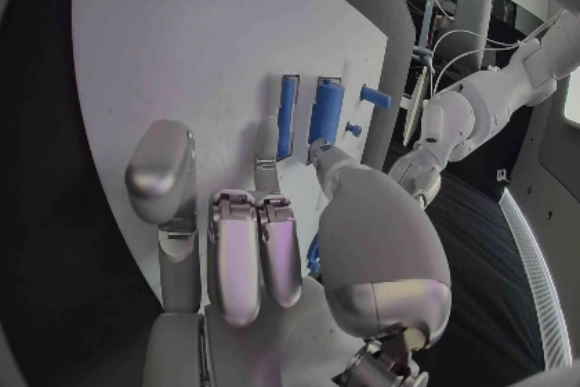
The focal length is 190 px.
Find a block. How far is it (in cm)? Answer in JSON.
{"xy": [326, 102], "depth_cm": 15.1}
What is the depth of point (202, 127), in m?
0.102
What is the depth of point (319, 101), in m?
0.152
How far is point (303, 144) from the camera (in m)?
0.168
